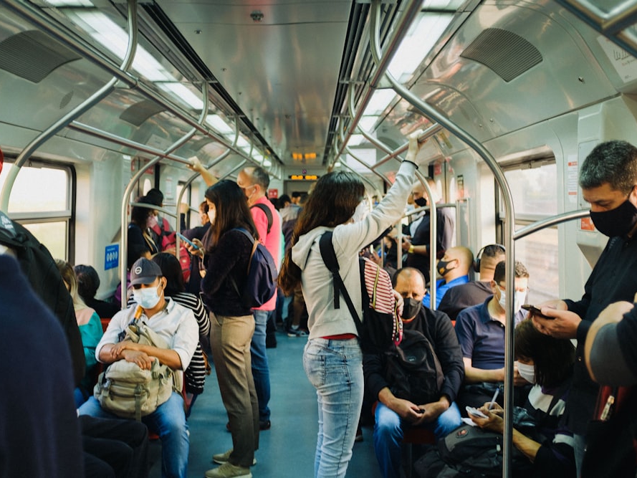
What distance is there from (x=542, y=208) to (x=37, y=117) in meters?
4.30

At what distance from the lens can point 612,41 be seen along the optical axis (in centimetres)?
116

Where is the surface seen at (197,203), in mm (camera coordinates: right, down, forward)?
(-2466, -715, 10603)

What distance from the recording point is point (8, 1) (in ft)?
4.63

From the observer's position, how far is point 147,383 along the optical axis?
2843mm

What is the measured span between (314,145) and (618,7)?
9.96 m

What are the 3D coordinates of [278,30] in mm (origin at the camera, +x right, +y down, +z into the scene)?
(-258, -1334, 3349)

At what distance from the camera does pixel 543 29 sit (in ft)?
9.73

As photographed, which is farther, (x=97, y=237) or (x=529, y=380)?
(x=97, y=237)

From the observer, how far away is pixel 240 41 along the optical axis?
3.56 m

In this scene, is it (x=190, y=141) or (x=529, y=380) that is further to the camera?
(x=190, y=141)

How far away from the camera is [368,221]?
2.17m

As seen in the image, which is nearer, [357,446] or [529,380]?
[529,380]

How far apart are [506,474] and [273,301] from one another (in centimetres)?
229

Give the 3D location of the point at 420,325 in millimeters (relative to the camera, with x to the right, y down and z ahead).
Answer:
(615, 521, 3172)

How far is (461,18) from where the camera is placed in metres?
3.17

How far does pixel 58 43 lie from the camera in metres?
3.43

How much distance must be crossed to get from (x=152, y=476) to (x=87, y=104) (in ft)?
7.78

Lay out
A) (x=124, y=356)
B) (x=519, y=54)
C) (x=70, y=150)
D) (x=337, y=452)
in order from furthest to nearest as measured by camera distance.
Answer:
(x=70, y=150) → (x=519, y=54) → (x=124, y=356) → (x=337, y=452)

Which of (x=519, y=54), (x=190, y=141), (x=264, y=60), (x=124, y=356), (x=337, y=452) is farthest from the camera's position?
(x=190, y=141)

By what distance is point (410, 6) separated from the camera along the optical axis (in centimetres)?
148

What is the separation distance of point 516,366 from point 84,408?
2337 millimetres

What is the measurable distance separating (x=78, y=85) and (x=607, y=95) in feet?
12.7
